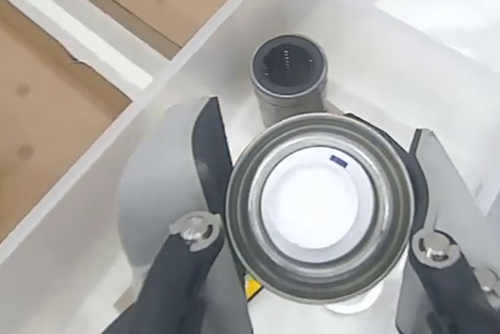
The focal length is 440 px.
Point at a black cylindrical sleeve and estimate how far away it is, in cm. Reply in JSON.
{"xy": [286, 75], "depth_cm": 30.6}
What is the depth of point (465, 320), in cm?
7.9
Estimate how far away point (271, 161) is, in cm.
11.2
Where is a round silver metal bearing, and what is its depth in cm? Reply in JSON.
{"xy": [320, 205], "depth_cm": 10.9}
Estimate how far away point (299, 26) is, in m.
0.340
